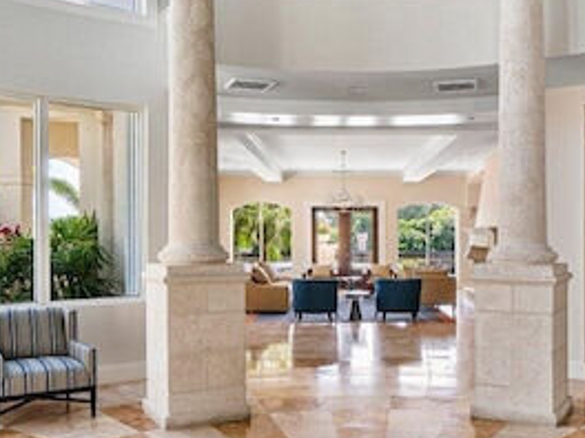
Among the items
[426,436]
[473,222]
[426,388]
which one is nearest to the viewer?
[426,436]

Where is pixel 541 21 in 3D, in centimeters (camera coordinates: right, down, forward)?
(205, -163, 586)

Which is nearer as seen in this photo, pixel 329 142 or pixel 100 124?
pixel 100 124

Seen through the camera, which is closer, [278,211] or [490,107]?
[490,107]

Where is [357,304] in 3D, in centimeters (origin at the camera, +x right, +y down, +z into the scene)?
(125, 158, 1391)

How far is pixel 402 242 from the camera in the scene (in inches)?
901

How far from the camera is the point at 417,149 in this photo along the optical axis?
1505 cm

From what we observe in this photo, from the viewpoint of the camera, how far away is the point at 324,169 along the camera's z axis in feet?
62.2

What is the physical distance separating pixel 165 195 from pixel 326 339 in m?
3.78

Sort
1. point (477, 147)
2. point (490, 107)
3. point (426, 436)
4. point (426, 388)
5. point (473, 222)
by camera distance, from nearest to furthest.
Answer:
point (426, 436)
point (426, 388)
point (490, 107)
point (477, 147)
point (473, 222)

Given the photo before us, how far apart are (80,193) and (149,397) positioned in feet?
7.83

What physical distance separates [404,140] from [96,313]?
784 centimetres

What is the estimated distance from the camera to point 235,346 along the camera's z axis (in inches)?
244

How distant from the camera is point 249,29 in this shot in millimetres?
7219

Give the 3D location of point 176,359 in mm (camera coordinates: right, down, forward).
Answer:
(-882, 1084, 5978)

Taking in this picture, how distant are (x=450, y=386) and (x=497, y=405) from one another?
1442mm

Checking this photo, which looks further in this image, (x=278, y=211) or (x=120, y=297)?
(x=278, y=211)

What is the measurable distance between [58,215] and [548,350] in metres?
4.80

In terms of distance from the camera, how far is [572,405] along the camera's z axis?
20.9 ft

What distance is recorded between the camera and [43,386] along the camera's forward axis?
20.6 ft

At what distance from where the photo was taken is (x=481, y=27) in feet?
22.6

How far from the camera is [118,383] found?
764 centimetres

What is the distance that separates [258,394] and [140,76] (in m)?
3.42
